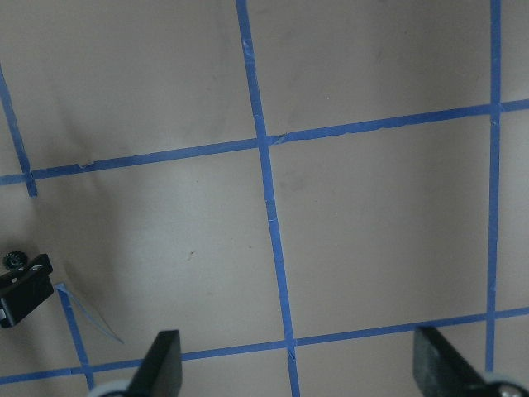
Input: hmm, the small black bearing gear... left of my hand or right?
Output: left
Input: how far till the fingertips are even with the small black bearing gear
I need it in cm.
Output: 25.3
